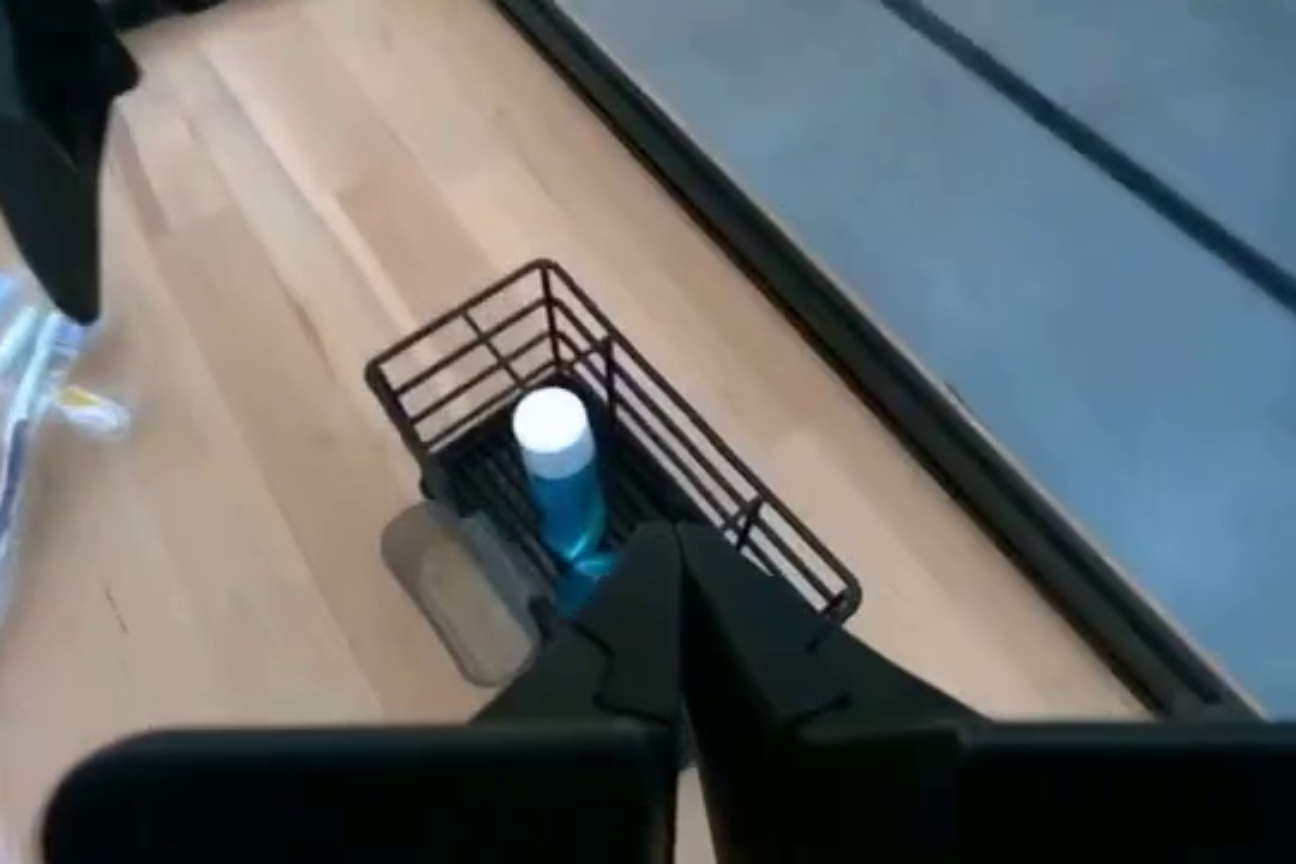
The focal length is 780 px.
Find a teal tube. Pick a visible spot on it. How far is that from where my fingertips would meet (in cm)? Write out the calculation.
Where the fingertips would meet: pixel (683, 557), depth ≈ 10.9 cm
Teal tube: pixel (562, 490), depth ≈ 25.5 cm
Forward = object depth − fingertip depth = 25.5 − 10.9 = 14.6 cm
Right of the fingertips ≈ -2.5 cm
Down from the fingertips ≈ 0.3 cm
Distance = √(forward² + right² + down²) = √(14.6² + (-2.5)² + 0.3²) = 14.8 cm
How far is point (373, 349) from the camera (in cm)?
36.7
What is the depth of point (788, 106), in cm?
153.0
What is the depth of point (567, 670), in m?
0.07
